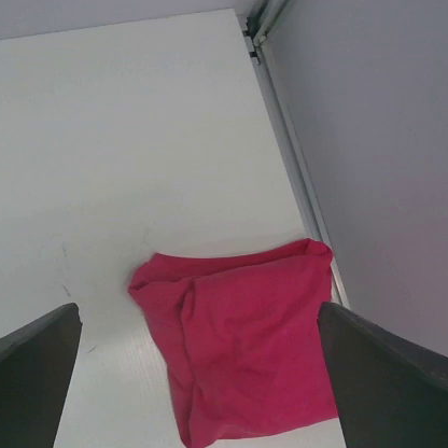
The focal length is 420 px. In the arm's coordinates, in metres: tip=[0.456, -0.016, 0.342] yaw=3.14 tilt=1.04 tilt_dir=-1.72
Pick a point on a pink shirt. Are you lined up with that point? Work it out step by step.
Pink shirt: at (243, 345)
Going straight down, the gripper lands at: (130, 319)
Gap right in the picture ≈ 0.117 m
Gap up in the picture ≈ -0.028 m
Picture right, in the arm's axes = (cos(yaw), sin(yaw)) = (cos(3.14), sin(3.14)) = (-1.000, 0.002)
Picture up, in the arm's axes = (-sin(yaw), cos(yaw)) = (-0.002, -1.000)
Move = gap right × picture right + gap up × picture up = 0.117 × (-1.000, 0.002) + (-0.028) × (-0.002, -1.000) = (-0.117, 0.028) m
Goal = tip + move = (0.456, -0.016) + (-0.117, 0.028) = (0.339, 0.012) m
Length of the move = √((-0.117)² + 0.028²) = 0.120 m
Lined up (within 0.02 m)? 0.120 ≥ 0.02, so no
